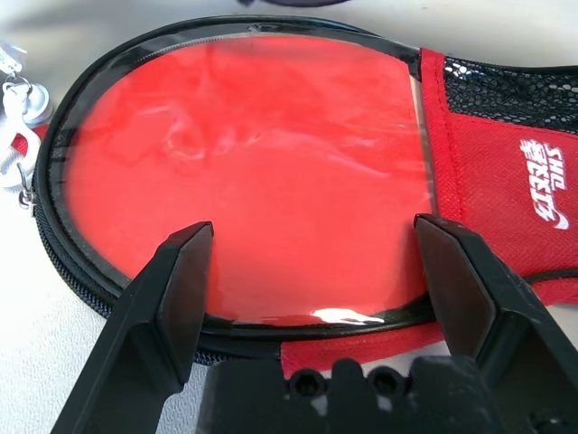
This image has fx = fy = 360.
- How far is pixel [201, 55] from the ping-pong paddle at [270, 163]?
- 7.7 cm
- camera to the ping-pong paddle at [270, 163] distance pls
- 14.5 cm
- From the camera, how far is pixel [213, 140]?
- 15.1 cm
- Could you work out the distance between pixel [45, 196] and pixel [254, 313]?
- 9.2 cm
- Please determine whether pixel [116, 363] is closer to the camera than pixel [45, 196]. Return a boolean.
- true
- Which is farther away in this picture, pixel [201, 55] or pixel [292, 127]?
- pixel [201, 55]
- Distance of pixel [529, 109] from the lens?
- 15.7 cm
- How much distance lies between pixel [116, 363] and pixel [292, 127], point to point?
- 11.5 cm
